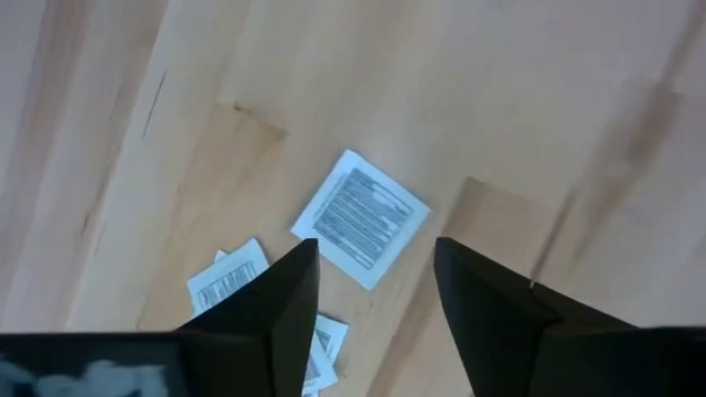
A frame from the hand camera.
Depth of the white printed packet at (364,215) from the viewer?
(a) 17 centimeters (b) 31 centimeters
(a) 17 centimeters
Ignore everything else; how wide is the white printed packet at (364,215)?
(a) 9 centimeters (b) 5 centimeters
(b) 5 centimeters
